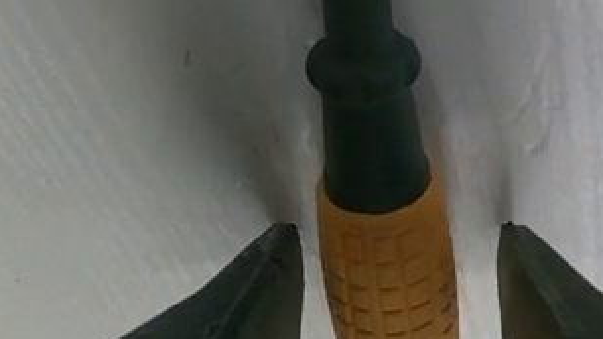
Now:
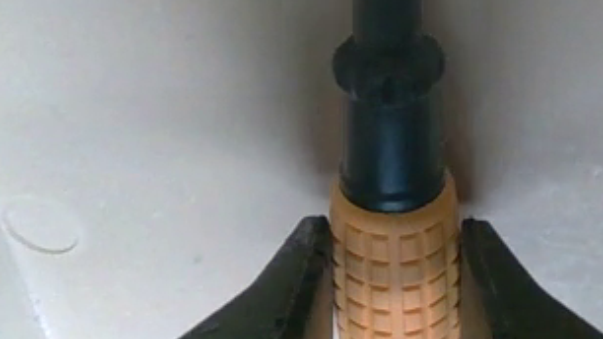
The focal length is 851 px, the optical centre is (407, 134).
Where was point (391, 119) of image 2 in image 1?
moved
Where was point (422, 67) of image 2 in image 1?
moved
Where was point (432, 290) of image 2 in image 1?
moved
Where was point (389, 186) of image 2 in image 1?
moved
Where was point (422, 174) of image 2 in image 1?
moved
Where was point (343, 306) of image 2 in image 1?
moved
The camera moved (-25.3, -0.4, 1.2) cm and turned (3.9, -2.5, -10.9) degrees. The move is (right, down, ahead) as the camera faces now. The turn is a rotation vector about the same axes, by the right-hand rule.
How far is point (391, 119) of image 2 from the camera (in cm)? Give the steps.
In image 1: it moved, so can't triangulate
Depth ≈ 11.9 cm
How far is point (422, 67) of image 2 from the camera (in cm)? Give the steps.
In image 1: it moved, so can't triangulate
Depth ≈ 11.8 cm
